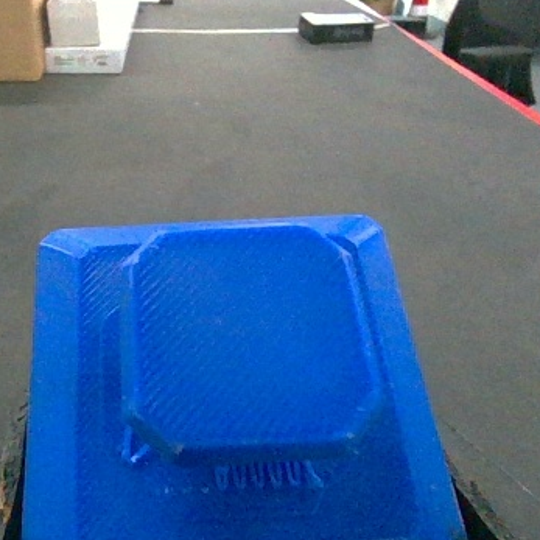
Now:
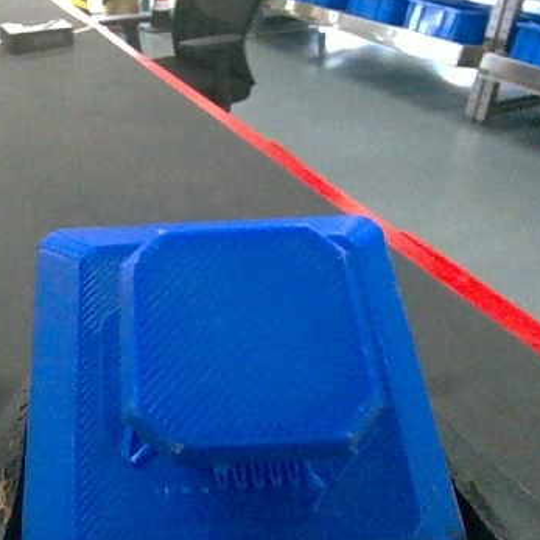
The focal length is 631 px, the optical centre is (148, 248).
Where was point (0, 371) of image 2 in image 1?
hidden
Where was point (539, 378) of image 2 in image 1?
out of view
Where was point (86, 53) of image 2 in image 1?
[388, 49]
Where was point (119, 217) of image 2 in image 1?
[454, 209]
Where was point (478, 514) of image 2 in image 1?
on the gripper
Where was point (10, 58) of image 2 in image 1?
[309, 46]
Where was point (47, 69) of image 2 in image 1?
[350, 60]
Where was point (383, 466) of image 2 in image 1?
on the gripper
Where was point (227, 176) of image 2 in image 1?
out of view
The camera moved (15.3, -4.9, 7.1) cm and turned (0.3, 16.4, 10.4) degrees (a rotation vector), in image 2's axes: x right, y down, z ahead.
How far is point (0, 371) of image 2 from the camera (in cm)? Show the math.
Match in image 1: hidden, so can't triangulate
Depth by eye ≈ 48.2 cm
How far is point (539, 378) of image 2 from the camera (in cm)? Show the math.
Match in image 1: out of view, so can't triangulate
Depth by eye ≈ 47.7 cm
